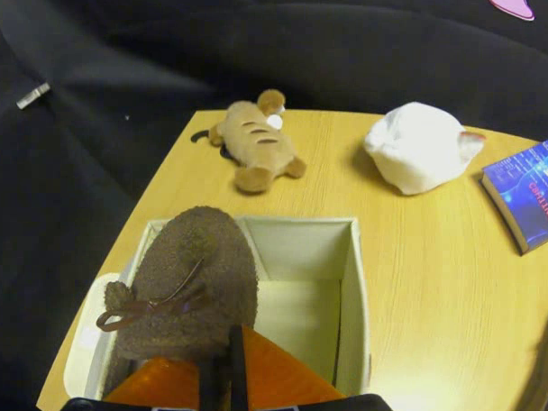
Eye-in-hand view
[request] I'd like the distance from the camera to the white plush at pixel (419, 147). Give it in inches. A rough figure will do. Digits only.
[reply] 14
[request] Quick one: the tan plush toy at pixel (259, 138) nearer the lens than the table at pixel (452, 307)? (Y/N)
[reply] N
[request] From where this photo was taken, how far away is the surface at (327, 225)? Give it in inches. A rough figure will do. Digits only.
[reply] 9
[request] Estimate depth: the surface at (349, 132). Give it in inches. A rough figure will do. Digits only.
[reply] 22
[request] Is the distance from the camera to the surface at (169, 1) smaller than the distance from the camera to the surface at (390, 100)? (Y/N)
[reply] Y
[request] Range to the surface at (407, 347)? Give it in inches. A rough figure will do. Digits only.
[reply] 12
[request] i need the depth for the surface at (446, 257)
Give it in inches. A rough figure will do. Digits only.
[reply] 14
